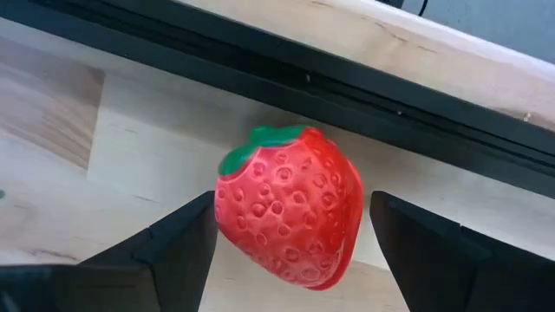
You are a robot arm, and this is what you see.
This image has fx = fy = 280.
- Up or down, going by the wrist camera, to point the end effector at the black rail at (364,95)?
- up
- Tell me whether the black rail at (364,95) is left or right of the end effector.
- right
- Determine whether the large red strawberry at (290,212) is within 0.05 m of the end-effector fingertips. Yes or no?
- yes
